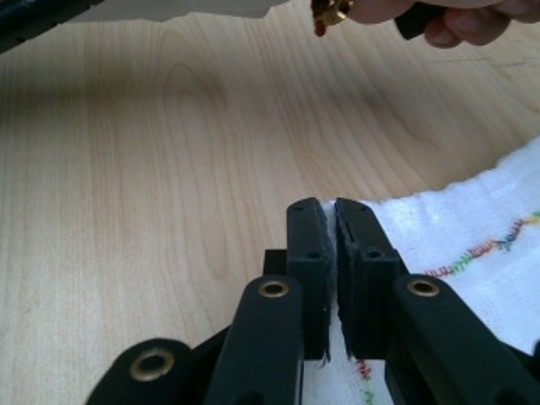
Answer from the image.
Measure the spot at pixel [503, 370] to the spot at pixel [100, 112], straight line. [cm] 18.6 cm
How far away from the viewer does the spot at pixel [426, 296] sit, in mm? 65 mm
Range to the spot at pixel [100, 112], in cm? 18.1 cm
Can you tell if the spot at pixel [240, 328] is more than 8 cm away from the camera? no
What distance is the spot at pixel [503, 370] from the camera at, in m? 0.048 m
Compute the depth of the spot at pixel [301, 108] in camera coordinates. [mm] 200 mm
